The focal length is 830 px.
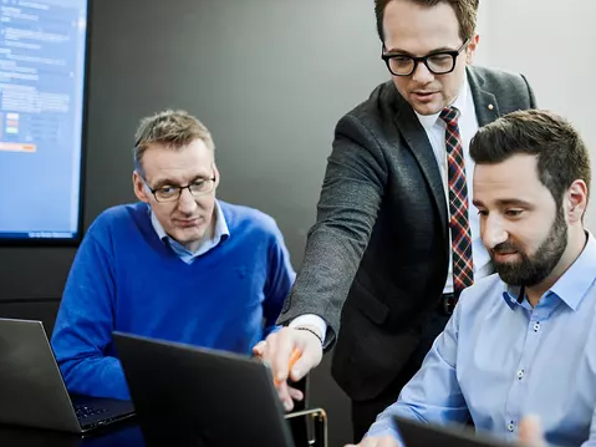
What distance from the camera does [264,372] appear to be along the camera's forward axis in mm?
1043

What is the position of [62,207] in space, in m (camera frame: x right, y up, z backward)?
(-0.77, 0.05, -2.81)

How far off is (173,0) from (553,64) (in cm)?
157

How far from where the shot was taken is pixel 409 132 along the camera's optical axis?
2.09m

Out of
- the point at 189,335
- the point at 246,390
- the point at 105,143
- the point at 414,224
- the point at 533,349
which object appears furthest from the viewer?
the point at 105,143

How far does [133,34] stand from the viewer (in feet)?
9.77

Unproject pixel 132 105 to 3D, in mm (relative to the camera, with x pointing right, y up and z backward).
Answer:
(-579, 415, -2978)

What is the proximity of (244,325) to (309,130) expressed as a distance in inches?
43.1

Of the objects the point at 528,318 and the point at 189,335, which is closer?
the point at 528,318

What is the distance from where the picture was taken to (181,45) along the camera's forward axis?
307 cm

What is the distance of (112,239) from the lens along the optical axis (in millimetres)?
2530

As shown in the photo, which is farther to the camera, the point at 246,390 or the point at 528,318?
the point at 528,318

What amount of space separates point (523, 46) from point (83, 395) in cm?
240

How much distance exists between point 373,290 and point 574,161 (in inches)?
27.4

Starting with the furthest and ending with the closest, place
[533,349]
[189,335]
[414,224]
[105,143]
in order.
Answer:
1. [105,143]
2. [189,335]
3. [414,224]
4. [533,349]

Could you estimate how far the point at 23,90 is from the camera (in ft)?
8.99

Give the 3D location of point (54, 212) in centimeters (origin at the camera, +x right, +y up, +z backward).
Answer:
(-80, 4, -280)

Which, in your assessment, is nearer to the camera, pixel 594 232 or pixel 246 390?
pixel 246 390

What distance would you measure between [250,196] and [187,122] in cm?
79

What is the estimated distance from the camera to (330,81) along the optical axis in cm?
340

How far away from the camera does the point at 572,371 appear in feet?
5.05

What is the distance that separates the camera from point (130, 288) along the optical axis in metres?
2.51

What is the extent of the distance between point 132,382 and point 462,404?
2.47 feet
